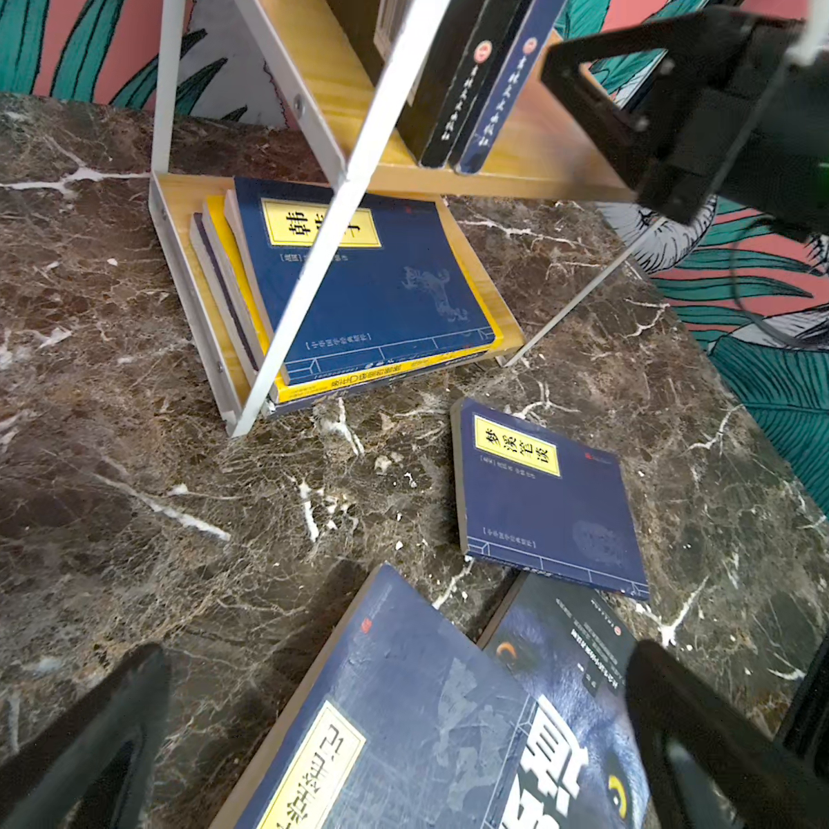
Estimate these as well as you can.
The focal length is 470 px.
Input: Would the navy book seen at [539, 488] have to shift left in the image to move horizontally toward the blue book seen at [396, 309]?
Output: yes
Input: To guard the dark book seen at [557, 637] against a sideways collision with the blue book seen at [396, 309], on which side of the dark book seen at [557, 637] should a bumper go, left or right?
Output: left
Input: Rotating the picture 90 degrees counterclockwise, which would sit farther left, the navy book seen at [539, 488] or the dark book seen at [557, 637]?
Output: the navy book
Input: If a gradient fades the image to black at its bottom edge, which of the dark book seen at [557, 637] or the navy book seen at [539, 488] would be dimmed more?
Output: the dark book
